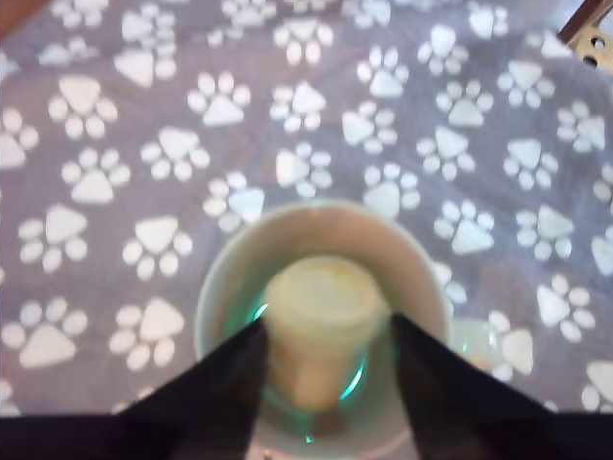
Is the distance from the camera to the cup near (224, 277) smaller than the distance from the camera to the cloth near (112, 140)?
Yes
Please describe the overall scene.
A pale, round-rimmed container stands on a grey cloth covered with white paw prints. A cream-beige object is held above or within its opening by the dark fingers of a gripper. Part of a light-coloured object with holes is visible in the upper right corner.
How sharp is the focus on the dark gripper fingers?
They are noticeably blurred.
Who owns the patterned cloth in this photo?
The photo does not show who owns the cloth.
